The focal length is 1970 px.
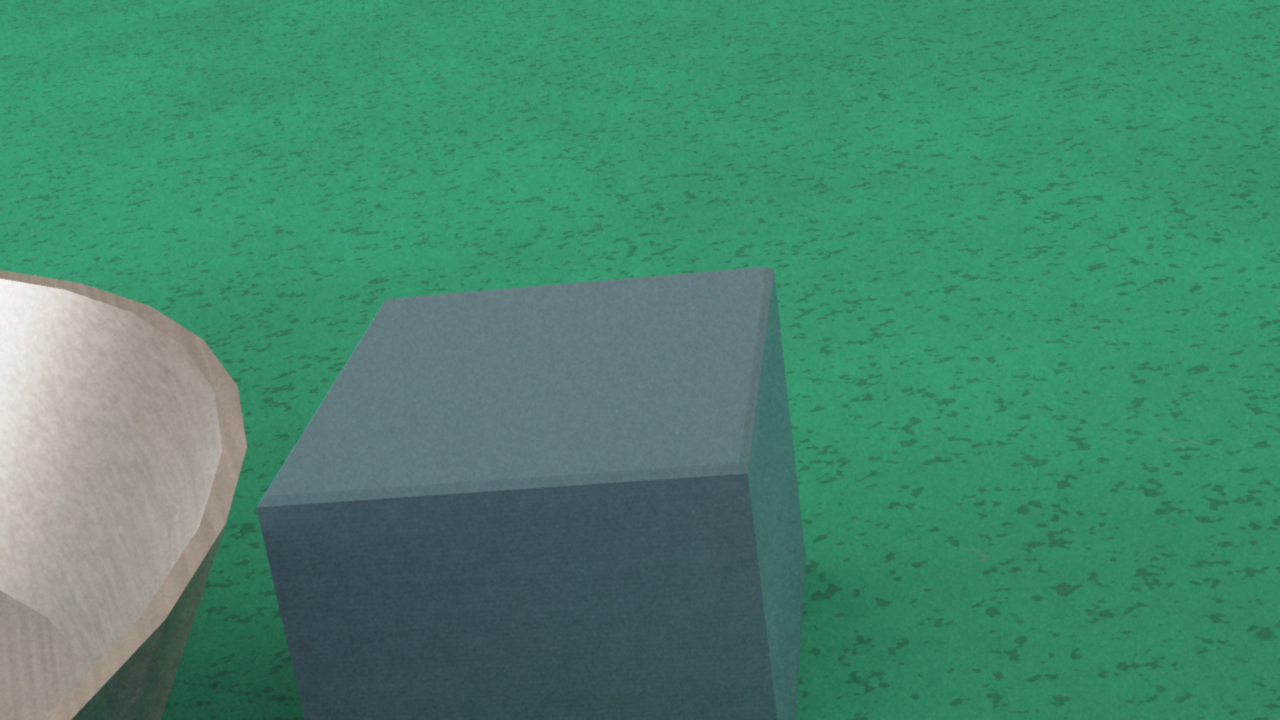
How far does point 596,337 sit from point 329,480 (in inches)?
1.79

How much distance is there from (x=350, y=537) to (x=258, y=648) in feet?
0.237

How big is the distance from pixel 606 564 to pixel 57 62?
53.2 centimetres

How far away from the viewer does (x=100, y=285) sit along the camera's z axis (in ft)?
1.487

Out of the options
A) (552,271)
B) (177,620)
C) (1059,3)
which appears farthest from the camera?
(1059,3)

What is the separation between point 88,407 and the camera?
0.296 meters

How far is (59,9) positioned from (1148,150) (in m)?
0.500

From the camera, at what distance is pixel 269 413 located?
1.209 feet

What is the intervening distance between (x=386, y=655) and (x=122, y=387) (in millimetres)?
83

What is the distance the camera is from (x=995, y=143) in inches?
18.29

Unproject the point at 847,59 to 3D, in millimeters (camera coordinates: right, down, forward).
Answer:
(59, -85, 555)

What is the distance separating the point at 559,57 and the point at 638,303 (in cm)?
35.1

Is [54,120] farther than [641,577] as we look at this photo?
Yes

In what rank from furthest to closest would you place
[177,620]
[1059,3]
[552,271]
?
1. [1059,3]
2. [552,271]
3. [177,620]

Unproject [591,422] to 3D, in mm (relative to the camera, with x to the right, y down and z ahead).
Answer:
(-6, 7, 229)

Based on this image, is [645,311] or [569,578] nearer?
[569,578]

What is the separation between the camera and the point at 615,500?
0.216 meters

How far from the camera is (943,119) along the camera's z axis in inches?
19.23

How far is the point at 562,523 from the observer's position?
0.218 m

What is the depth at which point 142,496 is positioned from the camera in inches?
10.83

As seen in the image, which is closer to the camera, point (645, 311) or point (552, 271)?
point (645, 311)

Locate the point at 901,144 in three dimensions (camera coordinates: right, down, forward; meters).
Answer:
(0.063, -0.052, 0.474)

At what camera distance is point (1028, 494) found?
0.299 m
